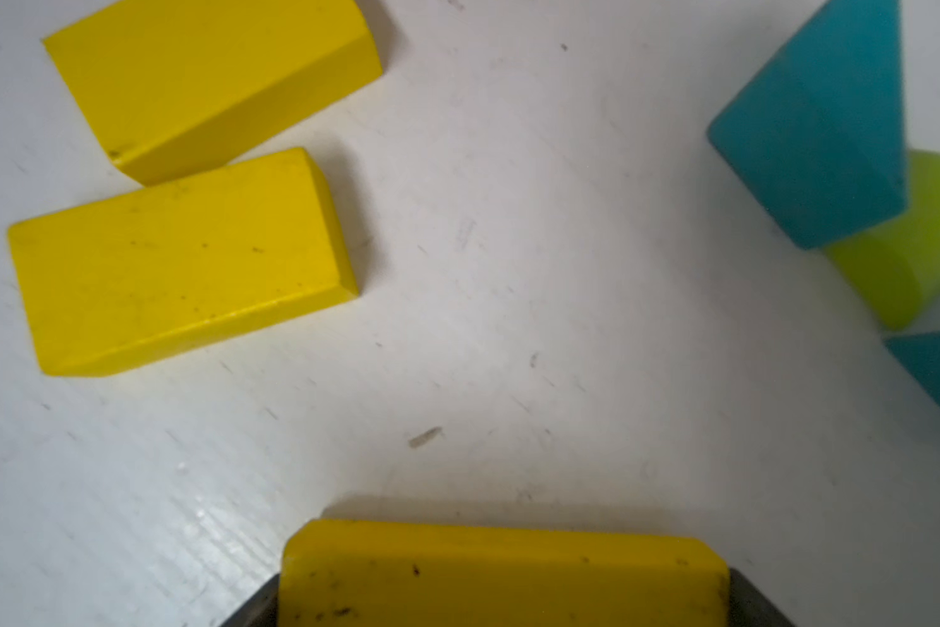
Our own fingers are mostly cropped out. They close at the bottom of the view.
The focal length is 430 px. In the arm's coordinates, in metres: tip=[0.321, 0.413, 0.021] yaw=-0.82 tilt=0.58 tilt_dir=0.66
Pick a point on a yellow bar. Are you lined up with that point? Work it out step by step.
Yellow bar: at (500, 626)
Going straight down, the gripper lands at: (507, 595)
Gap right in the picture ≈ -0.002 m
Gap up in the picture ≈ 0.002 m
Picture right, in the arm's axes = (cos(yaw), sin(yaw)) = (cos(-0.82), sin(-0.82)) = (0.682, -0.731)
Picture up, in the arm's axes = (-sin(yaw), cos(yaw)) = (0.731, 0.682)
Move = gap right · picture right + gap up · picture up = -0.002 · (0.682, -0.731) + 0.002 · (0.731, 0.682) = (0.000, 0.003) m
New position = tip + move = (0.321, 0.413) + (0.000, 0.003) = (0.321, 0.416) m
Length of the move = √(0.000² + 0.003²) = 0.003 m
Lined up (within 0.02 m)? 0.003 < 0.02, so yes
